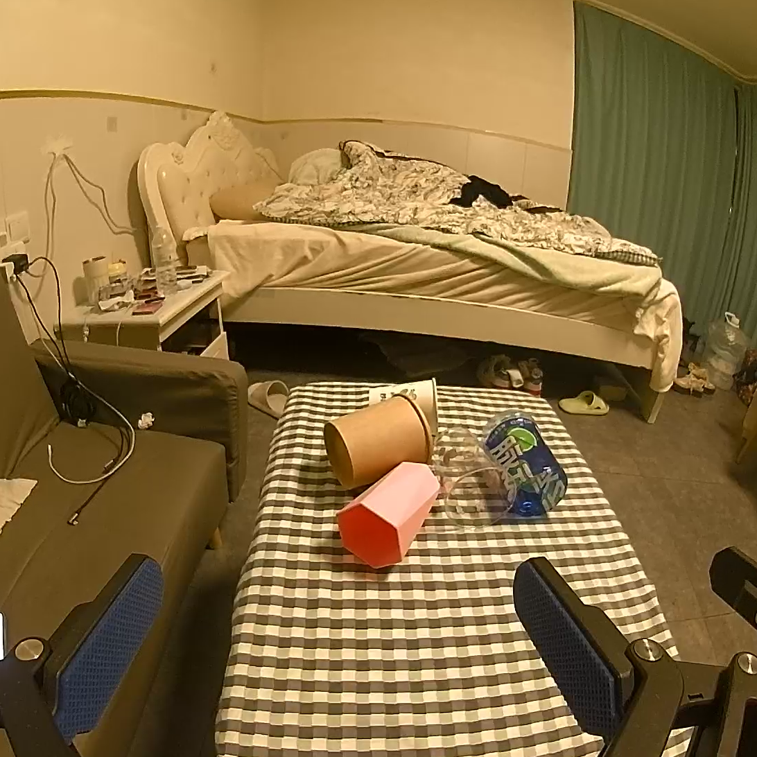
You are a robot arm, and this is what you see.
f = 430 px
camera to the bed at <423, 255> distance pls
~133.6 cm
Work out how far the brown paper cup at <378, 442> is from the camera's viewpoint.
~41.4 cm
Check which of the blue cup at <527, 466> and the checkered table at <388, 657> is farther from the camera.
the blue cup
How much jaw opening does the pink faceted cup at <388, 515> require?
~6.0 cm
